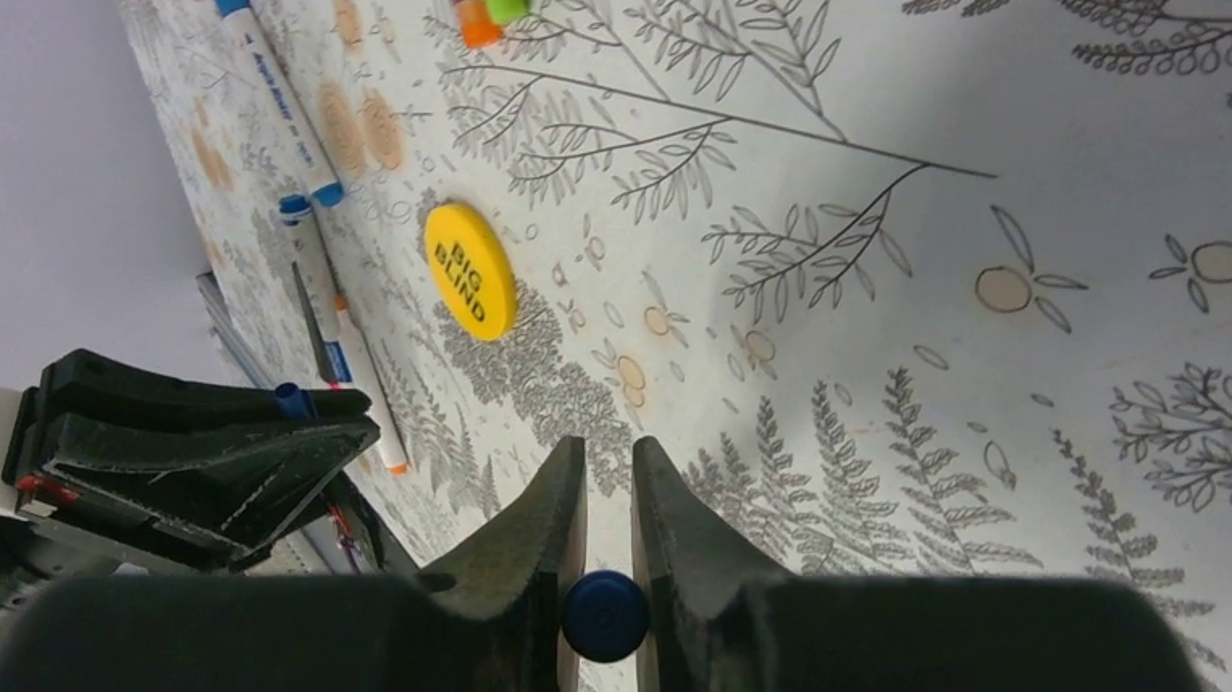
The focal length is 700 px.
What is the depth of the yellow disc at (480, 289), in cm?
24.0
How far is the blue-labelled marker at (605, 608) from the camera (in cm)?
9.9
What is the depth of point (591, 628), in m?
0.097
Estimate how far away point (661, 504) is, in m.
0.102
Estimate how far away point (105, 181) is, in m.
0.661
